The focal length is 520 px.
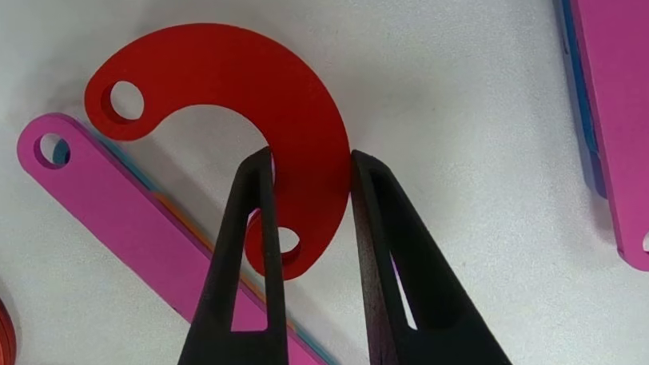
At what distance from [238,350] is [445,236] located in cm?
9.4

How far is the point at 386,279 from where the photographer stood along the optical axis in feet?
0.291

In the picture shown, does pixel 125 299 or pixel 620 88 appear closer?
pixel 620 88

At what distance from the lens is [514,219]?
0.507 feet

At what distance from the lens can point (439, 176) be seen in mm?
149

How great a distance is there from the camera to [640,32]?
5.02 inches

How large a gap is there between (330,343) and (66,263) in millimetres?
86

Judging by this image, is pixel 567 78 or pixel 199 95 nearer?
pixel 199 95

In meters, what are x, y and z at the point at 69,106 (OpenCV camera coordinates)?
(-0.070, -0.021, 0.136)

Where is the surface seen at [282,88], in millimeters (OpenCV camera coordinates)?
(-10, -22, 120)

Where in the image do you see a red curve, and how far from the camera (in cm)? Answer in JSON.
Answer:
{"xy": [280, 113], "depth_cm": 12.2}

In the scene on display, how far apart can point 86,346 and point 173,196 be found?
62 millimetres

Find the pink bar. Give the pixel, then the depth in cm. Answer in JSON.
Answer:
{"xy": [153, 240], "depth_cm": 13.9}

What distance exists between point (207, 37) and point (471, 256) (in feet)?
0.324

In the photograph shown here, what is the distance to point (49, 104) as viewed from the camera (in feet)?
0.445

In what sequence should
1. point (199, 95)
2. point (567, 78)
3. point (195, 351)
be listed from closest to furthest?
point (195, 351) → point (199, 95) → point (567, 78)

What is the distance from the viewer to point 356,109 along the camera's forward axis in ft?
0.463

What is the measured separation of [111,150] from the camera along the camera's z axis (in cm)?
13.8

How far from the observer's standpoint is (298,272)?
0.136 meters
